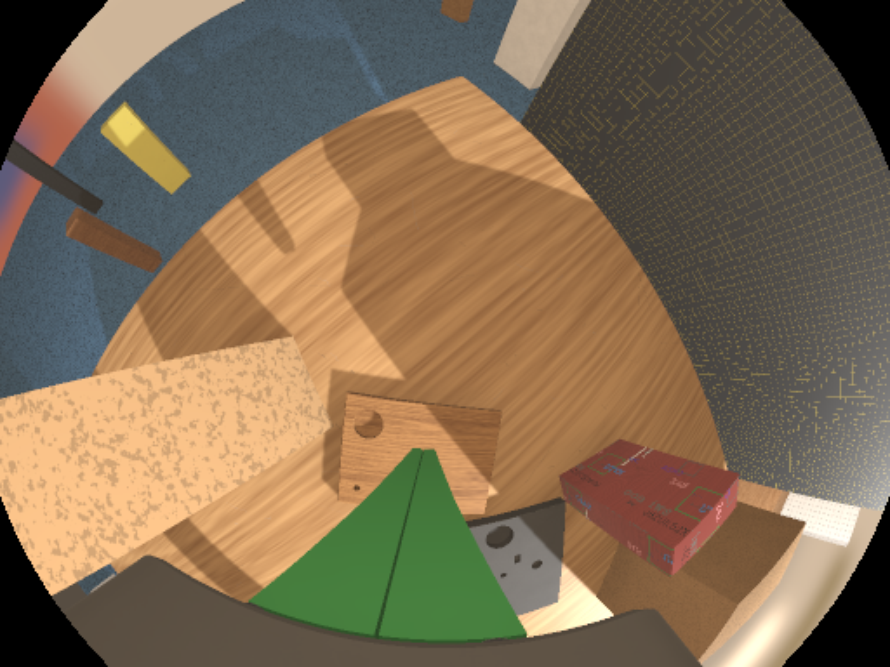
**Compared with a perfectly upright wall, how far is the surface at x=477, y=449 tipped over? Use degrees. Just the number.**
90

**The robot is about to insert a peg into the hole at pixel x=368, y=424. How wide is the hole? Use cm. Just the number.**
2

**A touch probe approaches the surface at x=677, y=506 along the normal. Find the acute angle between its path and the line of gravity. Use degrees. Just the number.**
90

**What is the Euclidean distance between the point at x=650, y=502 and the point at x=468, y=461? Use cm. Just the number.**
13

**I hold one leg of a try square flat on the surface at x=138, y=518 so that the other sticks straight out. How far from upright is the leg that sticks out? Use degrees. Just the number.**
63

